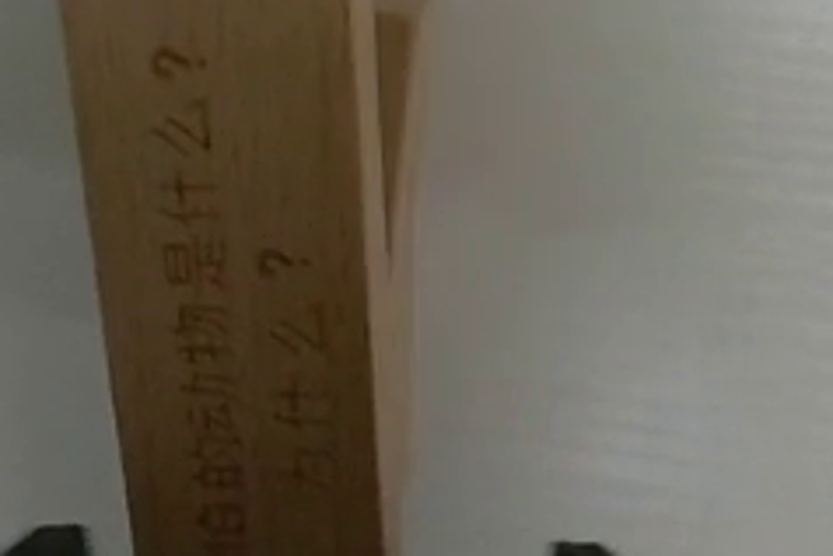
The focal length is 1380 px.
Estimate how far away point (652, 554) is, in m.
0.21
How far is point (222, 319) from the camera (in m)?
0.12
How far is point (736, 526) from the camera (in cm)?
20.3
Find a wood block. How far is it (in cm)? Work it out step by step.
Location: (218, 61)
Edges: (108, 344), (387, 329)
Size in pixels = sqrt((387 - 108)^2 + (344 - 329)^2) = 279 px
True size: about 2.5 cm
Depth = focal length * true size / size in pixels = 1380 * 2.5 / 279 = 12.4 cm
